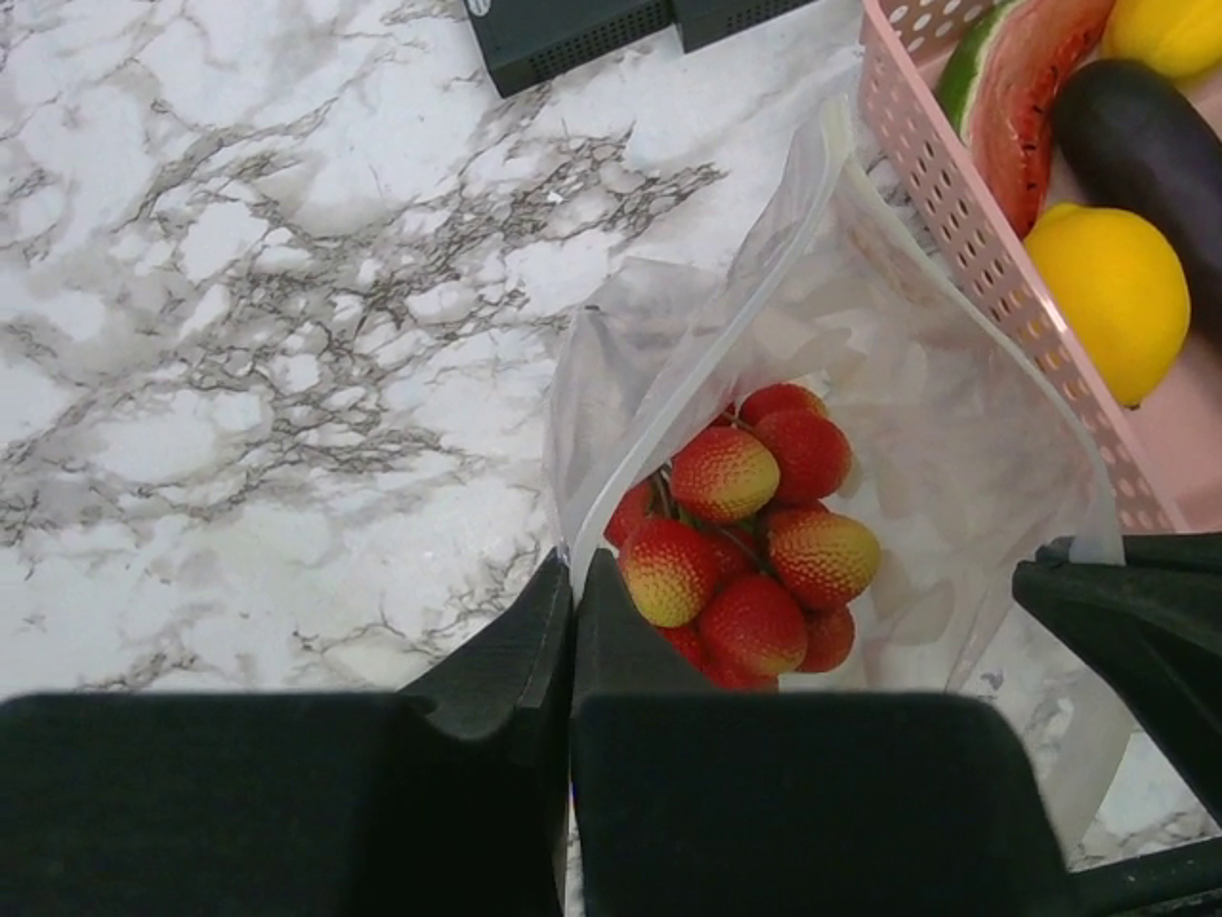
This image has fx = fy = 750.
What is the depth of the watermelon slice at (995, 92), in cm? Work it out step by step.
Physical size ≈ 5.3 cm
Endpoints: (944, 74), (1048, 112)
Apparent size = sqrt((1048 - 944)^2 + (112 - 74)^2) = 111 px
Depth = focal length * physical size / apparent size = 750 * 5.3 / 111 = 35.8 cm
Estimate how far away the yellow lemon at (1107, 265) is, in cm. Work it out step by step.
Physical size ≈ 8.0 cm
Endpoints: (1069, 204), (1170, 366)
Apparent size = sqrt((1170 - 1069)^2 + (366 - 204)^2) = 191 px
Depth = focal length * physical size / apparent size = 750 * 8.0 / 191 = 31.4 cm
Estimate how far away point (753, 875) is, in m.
0.028
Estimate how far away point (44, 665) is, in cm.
43.6
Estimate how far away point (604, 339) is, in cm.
38.9
